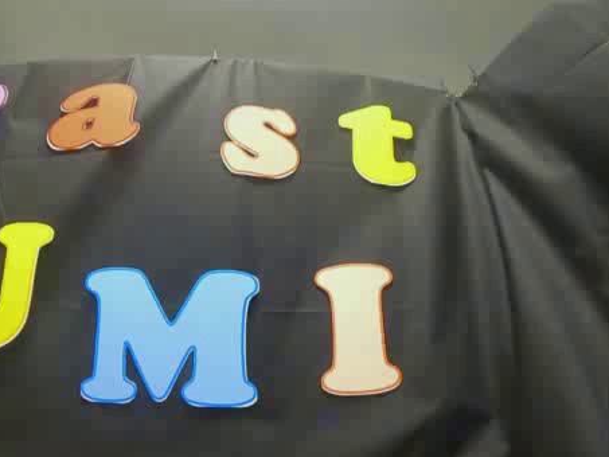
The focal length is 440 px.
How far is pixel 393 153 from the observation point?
3.546 feet

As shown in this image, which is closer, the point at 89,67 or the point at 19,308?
the point at 19,308

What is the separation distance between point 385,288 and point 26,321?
0.763 m

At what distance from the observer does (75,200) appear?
87.5cm

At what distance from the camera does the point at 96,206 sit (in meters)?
0.879

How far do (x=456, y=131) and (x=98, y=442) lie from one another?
122.8 centimetres

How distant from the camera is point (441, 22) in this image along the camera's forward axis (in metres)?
2.376

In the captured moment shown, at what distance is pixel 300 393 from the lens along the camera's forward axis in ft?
2.555

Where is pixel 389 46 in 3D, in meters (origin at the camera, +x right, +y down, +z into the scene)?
(0.592, -1.378, 2.588)

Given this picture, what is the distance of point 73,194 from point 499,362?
3.350 ft

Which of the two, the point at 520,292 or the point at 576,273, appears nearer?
the point at 576,273

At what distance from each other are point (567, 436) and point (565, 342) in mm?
191

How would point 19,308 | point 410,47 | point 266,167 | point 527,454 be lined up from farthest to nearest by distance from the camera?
point 410,47
point 266,167
point 19,308
point 527,454

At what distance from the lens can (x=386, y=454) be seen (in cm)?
74.2

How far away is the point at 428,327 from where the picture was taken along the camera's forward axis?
875 mm

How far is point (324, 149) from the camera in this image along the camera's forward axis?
1051 millimetres

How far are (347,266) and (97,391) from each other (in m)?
0.591

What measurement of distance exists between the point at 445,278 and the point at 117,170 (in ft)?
2.612

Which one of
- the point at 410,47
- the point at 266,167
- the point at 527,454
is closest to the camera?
the point at 527,454

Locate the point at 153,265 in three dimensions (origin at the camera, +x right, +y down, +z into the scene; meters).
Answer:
(-0.308, 0.081, 0.844)

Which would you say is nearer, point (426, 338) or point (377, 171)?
point (426, 338)

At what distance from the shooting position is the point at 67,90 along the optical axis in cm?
101.7

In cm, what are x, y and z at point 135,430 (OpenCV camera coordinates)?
(-31.8, 43.2, 68.8)
